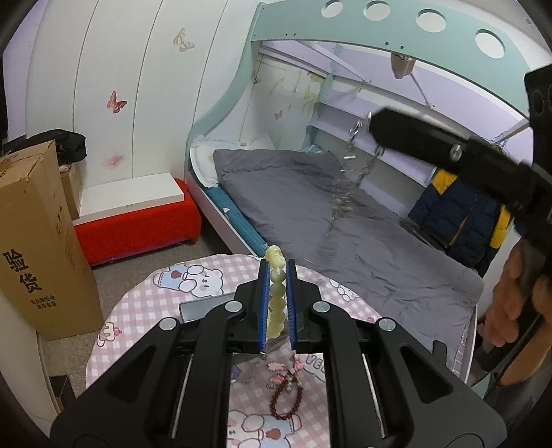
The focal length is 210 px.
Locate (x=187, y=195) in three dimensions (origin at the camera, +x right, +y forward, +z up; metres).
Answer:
(-0.543, 1.214, 0.102)

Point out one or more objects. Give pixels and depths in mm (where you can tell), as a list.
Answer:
- worktop [138,303]: 281 mm
- pale yellow-green bead bracelet [277,293]
- silver chain [345,182]

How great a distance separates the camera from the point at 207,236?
1.417m

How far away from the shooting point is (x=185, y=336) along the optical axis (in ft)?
0.212

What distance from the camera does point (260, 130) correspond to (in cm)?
158.5

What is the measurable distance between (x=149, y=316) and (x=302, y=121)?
187.8 cm

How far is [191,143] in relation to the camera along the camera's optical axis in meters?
1.245

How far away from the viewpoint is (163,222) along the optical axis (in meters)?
1.052

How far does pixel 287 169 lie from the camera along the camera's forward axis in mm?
1406

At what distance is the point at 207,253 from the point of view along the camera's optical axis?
1312 millimetres

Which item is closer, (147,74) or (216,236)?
(147,74)

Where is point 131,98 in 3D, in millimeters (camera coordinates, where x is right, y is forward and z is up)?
(-806, 846, 632)

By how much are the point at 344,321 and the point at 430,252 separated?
4.121 feet

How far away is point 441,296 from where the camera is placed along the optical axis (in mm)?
739

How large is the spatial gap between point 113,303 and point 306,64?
2.100 metres

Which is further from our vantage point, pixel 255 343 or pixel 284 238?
pixel 284 238

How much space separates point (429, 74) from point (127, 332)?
6.525ft

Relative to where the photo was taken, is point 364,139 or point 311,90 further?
point 311,90
